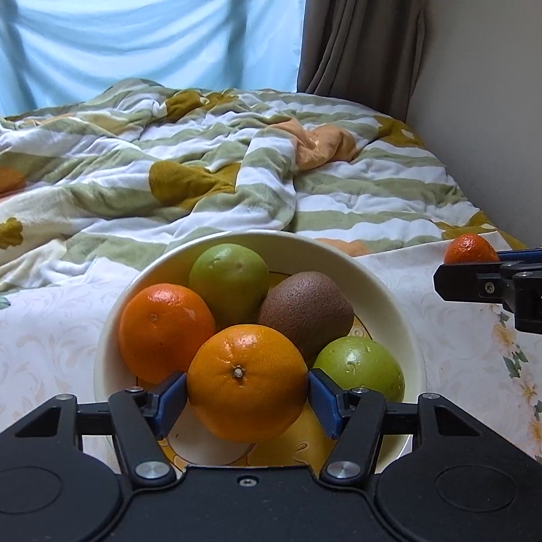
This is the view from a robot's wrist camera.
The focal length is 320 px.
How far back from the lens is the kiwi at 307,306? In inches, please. roughly 7.2 inches
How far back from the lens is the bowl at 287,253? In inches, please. roughly 9.1 inches
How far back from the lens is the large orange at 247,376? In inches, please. roughly 4.9 inches
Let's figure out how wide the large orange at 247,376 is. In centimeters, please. roughly 5.0 centimeters
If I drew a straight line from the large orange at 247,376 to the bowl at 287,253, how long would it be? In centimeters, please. roughly 12.9 centimeters
